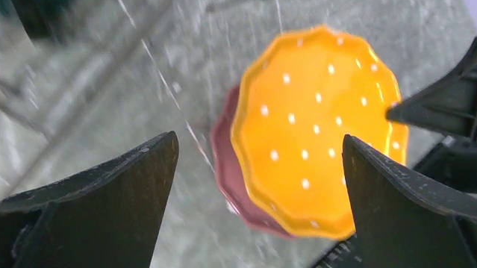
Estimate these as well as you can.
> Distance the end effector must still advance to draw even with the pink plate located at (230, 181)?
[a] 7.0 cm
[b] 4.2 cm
a
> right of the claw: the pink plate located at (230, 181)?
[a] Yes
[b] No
b
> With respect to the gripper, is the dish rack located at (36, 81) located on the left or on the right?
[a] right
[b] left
b
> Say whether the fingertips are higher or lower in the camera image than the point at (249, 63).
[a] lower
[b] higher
a
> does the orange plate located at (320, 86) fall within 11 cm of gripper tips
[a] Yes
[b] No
b
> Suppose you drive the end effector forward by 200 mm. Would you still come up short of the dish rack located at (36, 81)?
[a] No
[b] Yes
a
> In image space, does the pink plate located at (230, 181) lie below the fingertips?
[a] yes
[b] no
a
